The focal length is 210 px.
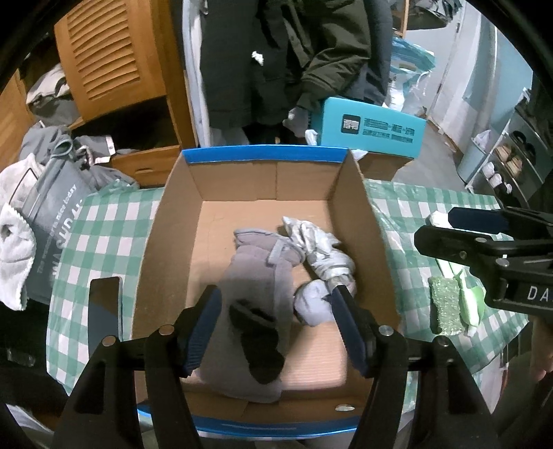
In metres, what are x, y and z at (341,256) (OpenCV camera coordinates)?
(0.075, 0.027, 0.234)

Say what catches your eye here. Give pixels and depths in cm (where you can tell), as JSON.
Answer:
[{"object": "black sock", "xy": [259, 345], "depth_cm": 19.2}, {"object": "cardboard box", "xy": [263, 155], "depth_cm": 26.1}, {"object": "green sponge", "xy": [444, 307], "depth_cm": 25.0}, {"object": "grey bag", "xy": [52, 221]}, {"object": "dark phone", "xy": [104, 311], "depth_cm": 23.9}, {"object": "grey garment", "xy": [256, 273], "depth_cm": 23.0}]

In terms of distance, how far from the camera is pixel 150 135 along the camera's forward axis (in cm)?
77.4

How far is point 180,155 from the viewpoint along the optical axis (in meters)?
0.25

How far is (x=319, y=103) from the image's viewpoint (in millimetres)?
437

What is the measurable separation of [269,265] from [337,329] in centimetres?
12.4

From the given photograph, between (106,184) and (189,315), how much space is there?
2.641 ft

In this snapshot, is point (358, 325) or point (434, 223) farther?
point (434, 223)

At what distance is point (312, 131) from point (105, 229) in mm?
535

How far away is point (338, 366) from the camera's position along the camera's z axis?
21.8 centimetres

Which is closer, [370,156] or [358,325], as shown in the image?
[358,325]

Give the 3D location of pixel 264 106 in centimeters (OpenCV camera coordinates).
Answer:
(-2.7, -32.9, 48.3)

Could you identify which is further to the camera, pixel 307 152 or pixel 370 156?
pixel 370 156

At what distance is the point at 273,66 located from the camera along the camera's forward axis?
0.41 metres

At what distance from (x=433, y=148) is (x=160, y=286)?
175.3cm

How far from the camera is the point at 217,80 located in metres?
0.40

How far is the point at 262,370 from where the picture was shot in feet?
0.60

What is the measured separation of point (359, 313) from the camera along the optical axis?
0.279 feet
